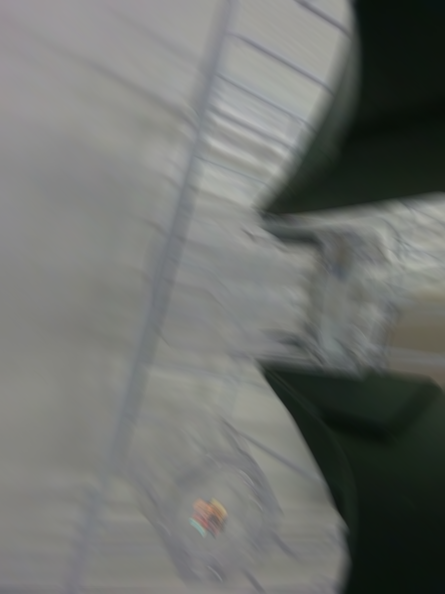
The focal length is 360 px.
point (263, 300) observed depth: 12.2 centimetres
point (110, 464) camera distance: 21.5 centimetres
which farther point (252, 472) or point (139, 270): point (139, 270)
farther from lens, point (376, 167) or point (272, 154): point (272, 154)
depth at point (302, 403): 10.0 centimetres
